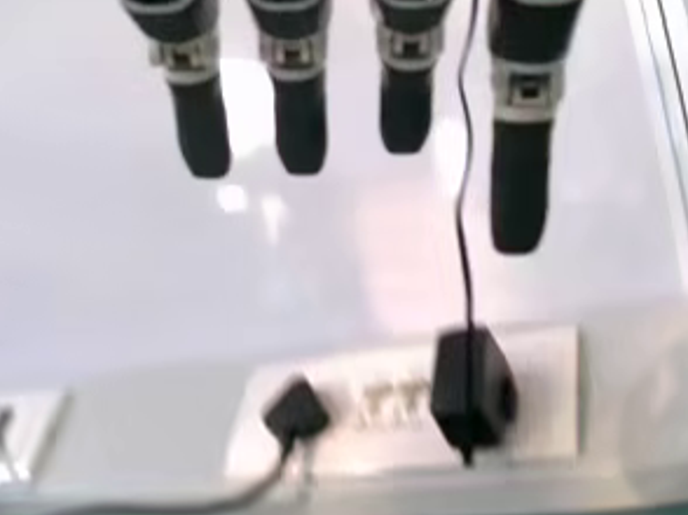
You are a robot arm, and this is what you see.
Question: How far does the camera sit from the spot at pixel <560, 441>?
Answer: 0.433 metres

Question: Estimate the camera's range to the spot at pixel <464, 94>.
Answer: 0.550 metres

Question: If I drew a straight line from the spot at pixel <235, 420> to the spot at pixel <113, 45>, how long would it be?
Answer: 0.321 metres

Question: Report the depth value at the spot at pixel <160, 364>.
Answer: 0.650 metres

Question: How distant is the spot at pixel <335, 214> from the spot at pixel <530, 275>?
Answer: 0.140 metres

